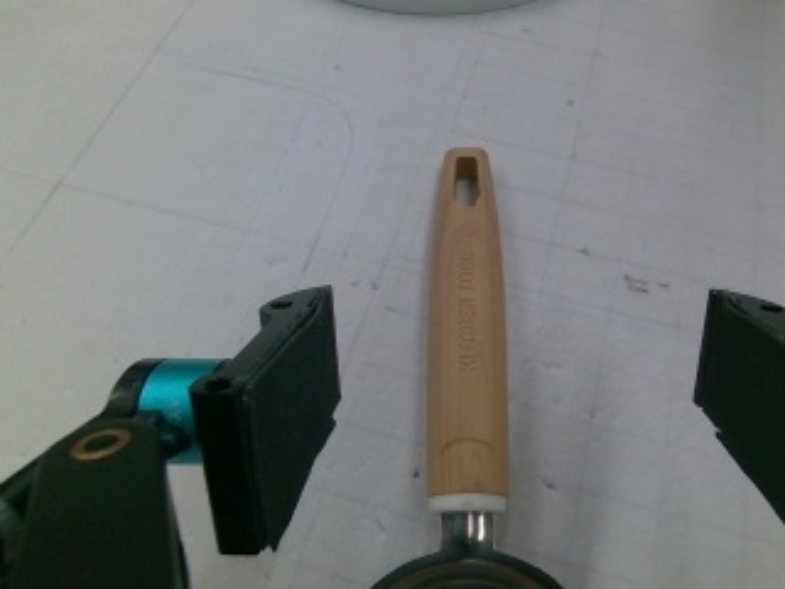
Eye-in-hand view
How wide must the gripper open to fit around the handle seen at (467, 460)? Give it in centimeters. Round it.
About 2 centimeters.
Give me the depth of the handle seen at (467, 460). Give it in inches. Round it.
About 5 inches.
